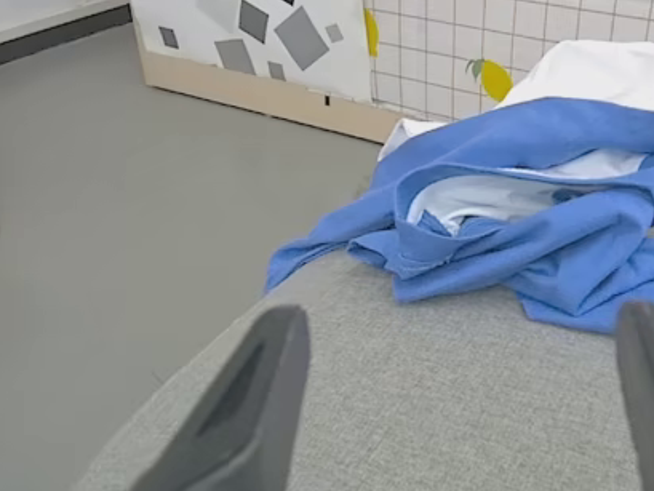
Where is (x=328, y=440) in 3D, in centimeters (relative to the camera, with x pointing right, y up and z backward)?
(0.1, -7.9, -31.9)

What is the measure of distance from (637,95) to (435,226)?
6.71 inches

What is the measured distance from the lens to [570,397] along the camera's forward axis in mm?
312

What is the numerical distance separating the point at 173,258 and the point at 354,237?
718 mm

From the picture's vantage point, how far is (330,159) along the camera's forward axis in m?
1.348

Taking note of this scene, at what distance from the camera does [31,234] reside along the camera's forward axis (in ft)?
4.006

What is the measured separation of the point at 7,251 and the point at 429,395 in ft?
3.228

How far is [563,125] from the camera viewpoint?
1.206 ft

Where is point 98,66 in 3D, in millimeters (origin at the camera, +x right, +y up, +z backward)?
(-498, 399, -1832)

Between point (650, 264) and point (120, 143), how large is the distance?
49.26 inches

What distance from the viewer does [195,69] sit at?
5.076 ft

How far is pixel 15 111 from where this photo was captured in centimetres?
164.5

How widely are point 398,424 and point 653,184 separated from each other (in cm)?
15.4

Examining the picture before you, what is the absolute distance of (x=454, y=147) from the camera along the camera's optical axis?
411mm

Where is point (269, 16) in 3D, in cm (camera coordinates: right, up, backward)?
(-9.3, 39.3, -138.0)

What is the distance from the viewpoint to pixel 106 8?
201.5 centimetres

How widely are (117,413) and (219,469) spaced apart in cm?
82.6

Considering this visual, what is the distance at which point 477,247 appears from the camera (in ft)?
1.191
